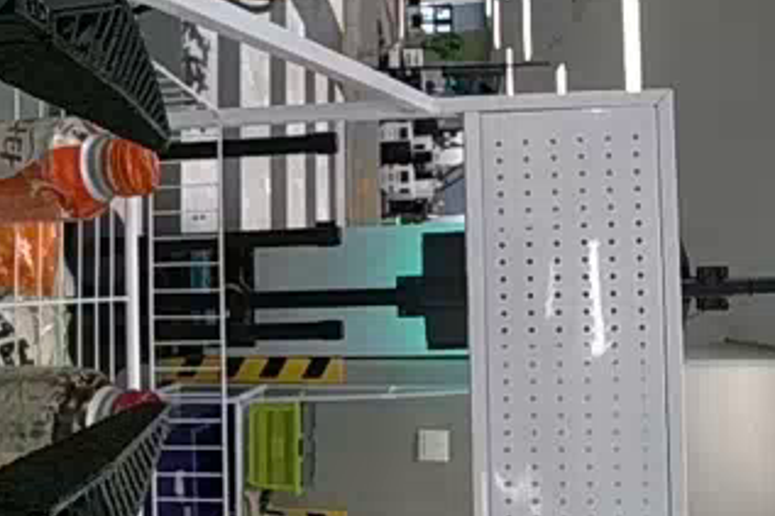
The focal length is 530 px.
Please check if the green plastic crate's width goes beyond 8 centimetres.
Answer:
yep
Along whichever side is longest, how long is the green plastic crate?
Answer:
29.7 centimetres
